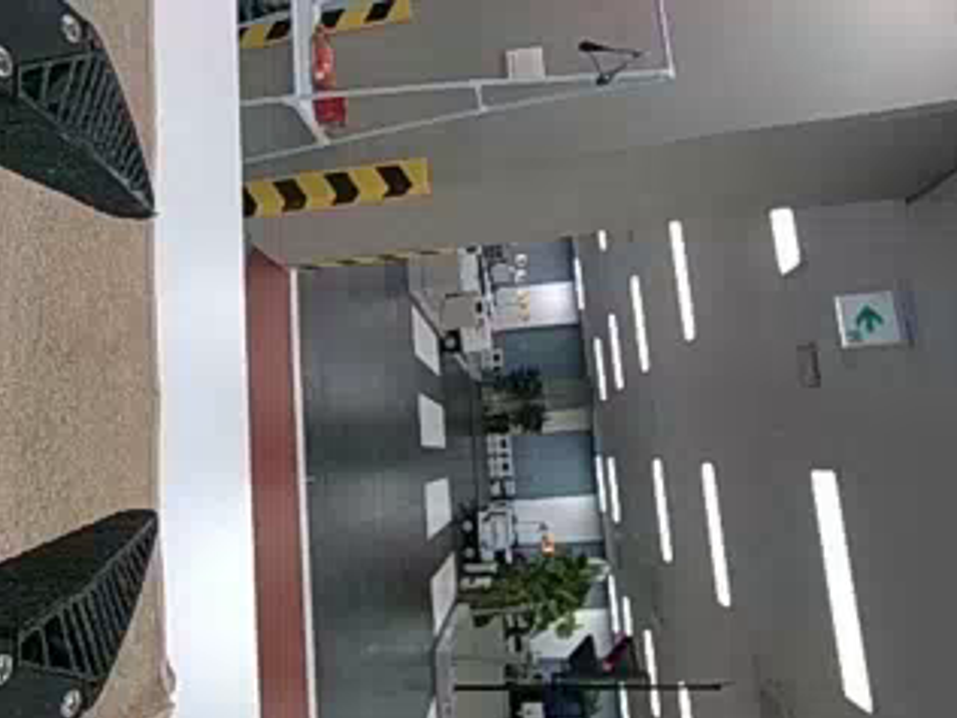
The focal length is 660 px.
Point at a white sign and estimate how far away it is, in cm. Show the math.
Location: (870, 325)
Edge pixels: (868, 295), (872, 344)
Span in pixels = sqrt((872 - 868)**2 + (344 - 295)**2) = 49 px
Physical span ~ 20.7 cm
Depth = focal length * physical span / span in pixels = 660 * 20.7 / 49 = 278.8 cm
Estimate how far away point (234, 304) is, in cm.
58.6
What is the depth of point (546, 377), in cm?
1017.9
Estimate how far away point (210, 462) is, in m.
0.518
